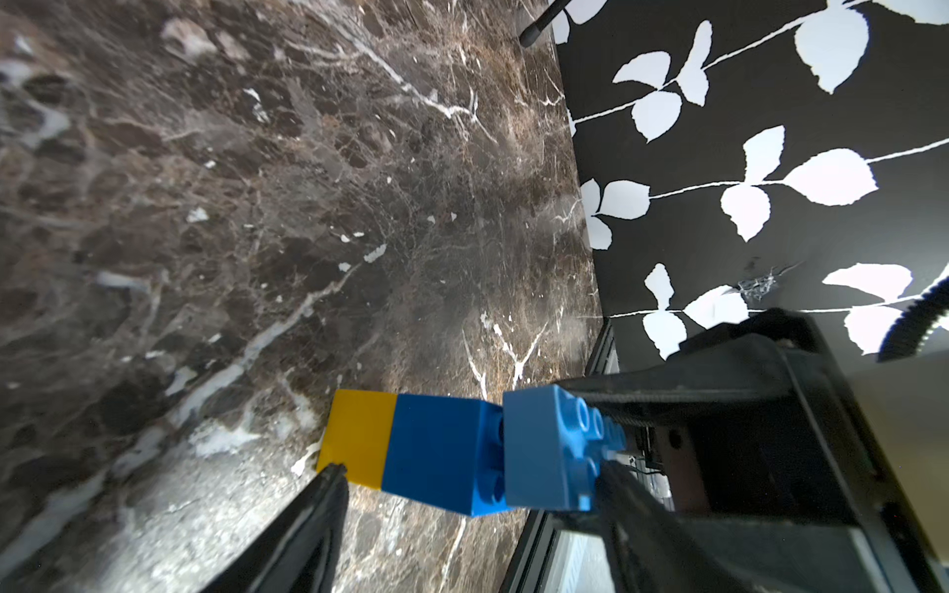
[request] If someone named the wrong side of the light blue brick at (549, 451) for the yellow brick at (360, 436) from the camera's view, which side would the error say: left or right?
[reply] right
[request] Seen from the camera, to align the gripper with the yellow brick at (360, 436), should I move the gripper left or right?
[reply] left
